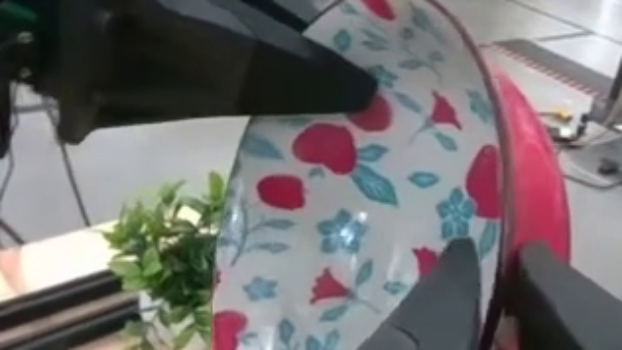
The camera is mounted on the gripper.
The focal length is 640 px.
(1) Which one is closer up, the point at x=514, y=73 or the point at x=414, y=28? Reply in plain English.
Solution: The point at x=414, y=28.
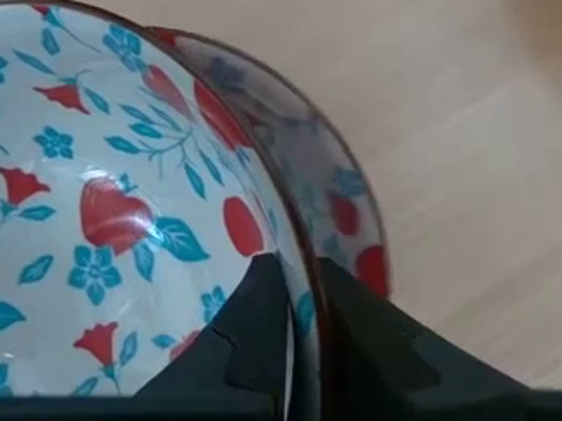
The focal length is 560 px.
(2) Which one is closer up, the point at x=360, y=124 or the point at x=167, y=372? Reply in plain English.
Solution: The point at x=167, y=372.
